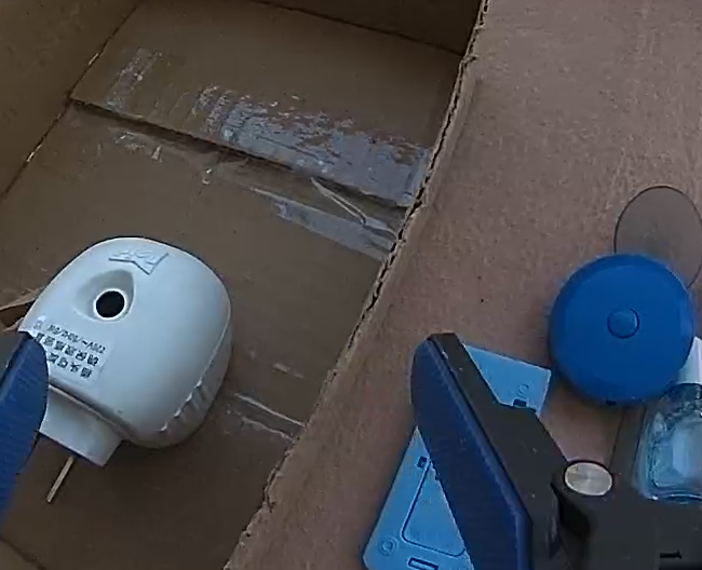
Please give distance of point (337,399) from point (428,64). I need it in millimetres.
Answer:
Roughly 154mm in a straight line.
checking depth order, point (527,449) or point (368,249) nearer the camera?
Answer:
Point (527,449) is nearer the lens.
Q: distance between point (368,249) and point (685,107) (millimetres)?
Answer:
I get 154mm.
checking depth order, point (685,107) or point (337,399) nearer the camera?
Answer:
Point (337,399), it seems.
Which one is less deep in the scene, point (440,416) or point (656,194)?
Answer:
Closer: point (440,416)
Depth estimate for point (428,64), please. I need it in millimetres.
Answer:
Depth: 256mm.
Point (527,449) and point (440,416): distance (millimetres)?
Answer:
The distance is about 21mm.
